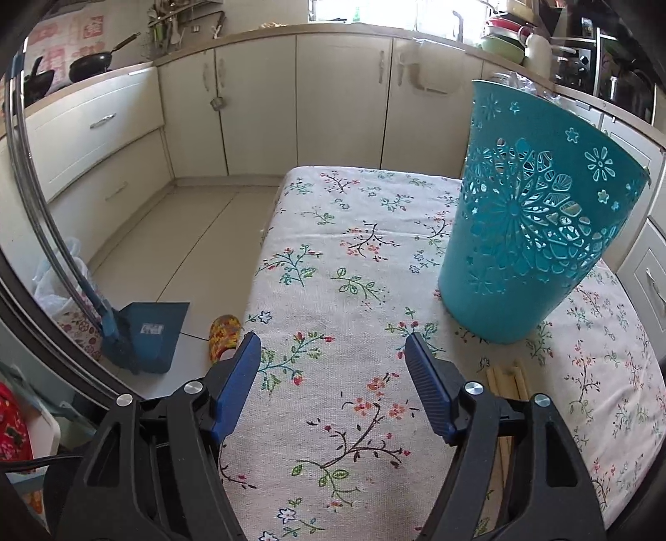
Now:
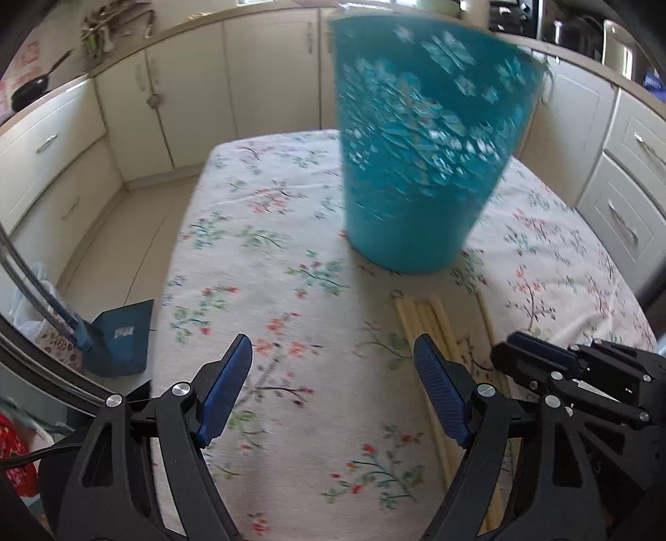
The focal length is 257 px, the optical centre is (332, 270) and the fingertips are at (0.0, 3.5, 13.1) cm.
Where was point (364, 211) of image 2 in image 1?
[475, 281]
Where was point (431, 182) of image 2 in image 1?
[549, 270]
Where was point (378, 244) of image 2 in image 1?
[477, 313]
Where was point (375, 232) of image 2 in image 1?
[478, 301]
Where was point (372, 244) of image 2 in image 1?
[471, 312]
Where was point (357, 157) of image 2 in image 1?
[486, 231]
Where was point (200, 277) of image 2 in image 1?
[290, 318]
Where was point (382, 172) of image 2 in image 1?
[510, 253]
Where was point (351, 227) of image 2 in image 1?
[451, 290]
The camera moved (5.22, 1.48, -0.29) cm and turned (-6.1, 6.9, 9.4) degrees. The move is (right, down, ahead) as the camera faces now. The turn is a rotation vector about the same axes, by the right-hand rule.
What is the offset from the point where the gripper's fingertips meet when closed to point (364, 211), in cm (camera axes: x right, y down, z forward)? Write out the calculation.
Same point in image 1: (475, 281)
Lens distortion: too large to triangulate
Estimated depth ≈ 15.9 cm
Right of the camera = (x - centre x) × depth / focal length = (364 - 332) × 15.9 / 257 = 2.0 cm
Down from the camera = (y - centre y) × depth / focal length = (211 - 270) × 15.9 / 257 = -3.7 cm
From the fingertips = (right, down, depth) - fingertips = (2.0, -3.7, 15.9) - (0.0, 3.5, 13.1) = (2.0, -7.2, 2.8) cm
Would closing now pinch that exact spot? no
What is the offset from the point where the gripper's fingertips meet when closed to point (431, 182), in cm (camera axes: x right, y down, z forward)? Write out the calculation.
Same point in image 1: (549, 270)
Lens distortion: too large to triangulate
Estimated depth ≈ 11.6 cm
Right of the camera ≈ 5.0 cm
Down from the camera ≈ -4.4 cm
From the fingertips = (right, down, depth) - fingertips = (5.0, -4.4, 11.6) - (0.0, 3.5, 13.1) = (5.0, -7.9, -1.5) cm
Would closing now pinch that exact spot? no
